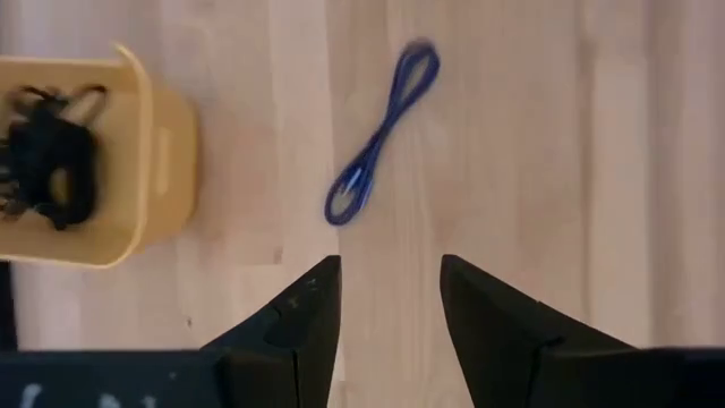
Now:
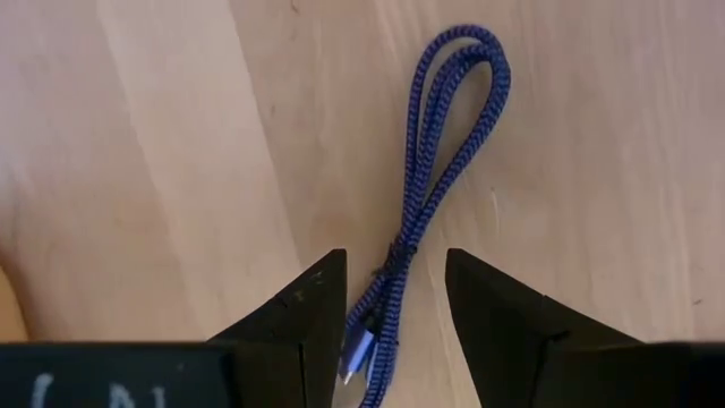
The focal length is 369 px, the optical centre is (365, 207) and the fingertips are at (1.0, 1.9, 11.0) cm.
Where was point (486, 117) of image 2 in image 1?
[425, 83]
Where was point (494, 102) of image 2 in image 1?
[430, 74]
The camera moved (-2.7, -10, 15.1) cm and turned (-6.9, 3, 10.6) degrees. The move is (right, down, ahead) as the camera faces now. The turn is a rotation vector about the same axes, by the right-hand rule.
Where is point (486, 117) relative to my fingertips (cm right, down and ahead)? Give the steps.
In image 1: (425, 83)
Lens distortion: small
Corrected for the turn = (425, 83) rotated by (6.9, -3, -10.6) degrees = (379, 25)
Disparity in x = 379 - 486 = -107 px
Pixels from centre = 379 - 365 = 14 px
Depth = (focal length * move right - pixels from centre * move ahead) / disparity = (369 * (-2.7) - 14 * 15.1) / (-107) = (-996.3 - 211.4) / (-107) = -1207.7 / (-107) = 11.3 cm
Right of the camera = (x - centre x) * depth / focal length = (486 - 365) * 11.3 / 369 = 3.7 cm
Down from the camera = (y - centre y) * depth / focal length = (117 - 207) * 11.3 / 369 = -2.8 cm
Offset = (right, down, depth) - fingertips = (3.7, -2.8, 11.3) - (1.0, 1.9, 11.0) = (2.7, -4.7, 0.3) cm
Would closing now pinch that exact spot? no
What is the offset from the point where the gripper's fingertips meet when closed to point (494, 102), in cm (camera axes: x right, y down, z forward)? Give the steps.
In image 1: (430, 74)
Lens distortion: small
Corrected for the turn = (430, 74) rotated by (6.9, -3, -10.6) degrees = (382, 14)
Disparity in x = 382 - 494 = -112 px
Pixels from centre = 382 - 365 = 17 px
Depth = (focal length * move right - pixels from centre * move ahead) / disparity = (369 * (-2.7) - 17 * 15.1) / (-112) = (-996.3 - 256.7) / (-112) = -1253 / (-112) = 11.2 cm
Right of the camera = (x - centre x) * depth / focal length = (494 - 365) * 11.2 / 369 = 3.9 cm
Down from the camera = (y - centre y) * depth / focal length = (102 - 207) * 11.2 / 369 = -3.2 cm
Offset = (right, down, depth) - fingertips = (3.9, -3.2, 11.2) - (1.0, 1.9, 11.0) = (2.9, -5.1, 0.2) cm
Would closing now pinch that exact spot? no
